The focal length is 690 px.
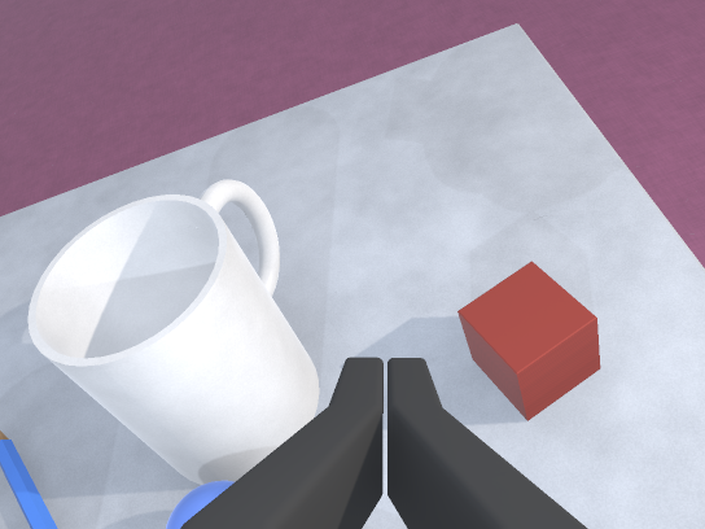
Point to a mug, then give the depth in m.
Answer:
[201, 362], 0.234 m

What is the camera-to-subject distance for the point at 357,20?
7.726ft

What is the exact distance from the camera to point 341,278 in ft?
1.137

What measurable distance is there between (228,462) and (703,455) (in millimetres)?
176

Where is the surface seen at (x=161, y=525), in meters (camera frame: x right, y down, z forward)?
(-0.079, 0.108, 0.289)

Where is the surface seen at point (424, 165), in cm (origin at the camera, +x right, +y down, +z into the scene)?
(4.0, -5.5, 38.2)

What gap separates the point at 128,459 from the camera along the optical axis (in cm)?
31.5

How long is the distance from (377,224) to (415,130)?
75mm

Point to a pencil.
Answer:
(29,498)

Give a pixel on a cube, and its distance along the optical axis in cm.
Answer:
[531,339], 25.0 cm

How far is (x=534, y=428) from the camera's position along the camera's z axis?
26.7cm

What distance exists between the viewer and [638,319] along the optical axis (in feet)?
0.929

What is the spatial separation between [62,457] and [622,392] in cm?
25.2

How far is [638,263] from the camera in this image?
30.0 cm

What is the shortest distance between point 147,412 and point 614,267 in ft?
0.668

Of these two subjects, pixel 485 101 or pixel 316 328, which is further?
pixel 485 101

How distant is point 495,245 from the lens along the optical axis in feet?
1.084

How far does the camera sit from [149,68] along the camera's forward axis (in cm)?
257.6
